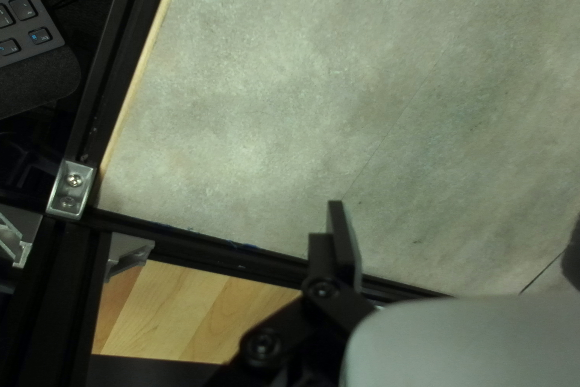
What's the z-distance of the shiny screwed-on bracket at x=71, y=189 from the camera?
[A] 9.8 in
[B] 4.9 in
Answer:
A
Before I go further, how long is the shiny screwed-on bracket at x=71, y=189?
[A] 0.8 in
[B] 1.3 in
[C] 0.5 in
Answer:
B
